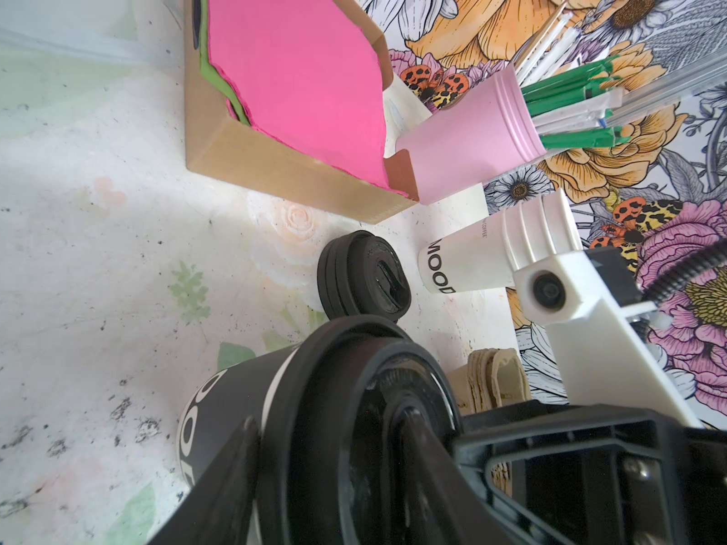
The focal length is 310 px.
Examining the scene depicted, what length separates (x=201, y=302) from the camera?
17.4cm

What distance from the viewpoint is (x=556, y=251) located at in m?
0.313

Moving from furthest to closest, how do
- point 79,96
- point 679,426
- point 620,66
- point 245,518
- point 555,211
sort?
point 620,66 → point 555,211 → point 79,96 → point 679,426 → point 245,518

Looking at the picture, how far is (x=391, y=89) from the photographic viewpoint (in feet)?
1.527

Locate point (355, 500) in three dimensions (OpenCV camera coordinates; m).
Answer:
(-0.002, 0.054, 0.079)

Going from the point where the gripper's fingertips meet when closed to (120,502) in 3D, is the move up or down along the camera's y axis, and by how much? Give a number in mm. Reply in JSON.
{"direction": "down", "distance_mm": 48}

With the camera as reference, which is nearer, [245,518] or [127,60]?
[245,518]

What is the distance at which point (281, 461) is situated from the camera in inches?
2.97

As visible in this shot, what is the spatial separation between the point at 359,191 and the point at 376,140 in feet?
0.276

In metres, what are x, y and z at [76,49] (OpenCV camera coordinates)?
(-0.156, -0.114, 0.148)

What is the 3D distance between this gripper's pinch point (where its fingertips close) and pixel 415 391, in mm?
30

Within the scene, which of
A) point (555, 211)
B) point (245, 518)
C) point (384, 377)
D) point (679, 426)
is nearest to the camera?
point (245, 518)

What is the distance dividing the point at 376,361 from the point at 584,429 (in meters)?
0.086

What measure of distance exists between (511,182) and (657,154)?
0.841 feet

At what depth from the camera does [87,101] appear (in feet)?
0.484

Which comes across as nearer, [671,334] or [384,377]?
[384,377]

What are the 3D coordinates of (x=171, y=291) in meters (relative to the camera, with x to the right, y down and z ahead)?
(-0.108, 0.010, 0.161)

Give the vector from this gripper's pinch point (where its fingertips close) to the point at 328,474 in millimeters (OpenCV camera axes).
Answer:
(1, -2, -21)

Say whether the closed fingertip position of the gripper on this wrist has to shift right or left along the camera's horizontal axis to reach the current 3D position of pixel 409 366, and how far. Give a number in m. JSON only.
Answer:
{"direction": "right", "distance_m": 0.025}

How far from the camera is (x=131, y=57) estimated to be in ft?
0.559

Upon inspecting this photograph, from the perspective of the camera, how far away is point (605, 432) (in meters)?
0.122

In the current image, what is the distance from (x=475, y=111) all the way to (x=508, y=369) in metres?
0.289

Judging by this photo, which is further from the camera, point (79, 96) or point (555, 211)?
point (555, 211)

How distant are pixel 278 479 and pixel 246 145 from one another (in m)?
0.161

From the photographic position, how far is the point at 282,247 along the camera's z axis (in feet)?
0.759

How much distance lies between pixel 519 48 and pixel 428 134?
0.283 metres

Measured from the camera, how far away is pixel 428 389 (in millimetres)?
111
